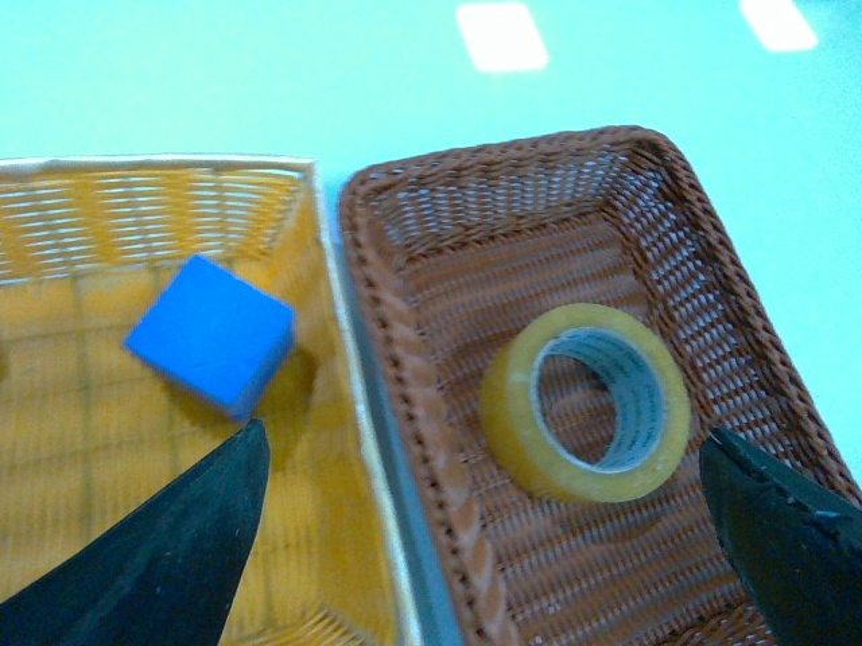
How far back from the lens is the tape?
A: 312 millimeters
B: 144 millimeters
A
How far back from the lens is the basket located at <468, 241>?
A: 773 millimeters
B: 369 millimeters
B
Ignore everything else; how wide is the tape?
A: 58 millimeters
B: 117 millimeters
B
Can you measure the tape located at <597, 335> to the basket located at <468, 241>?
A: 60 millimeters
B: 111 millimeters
B
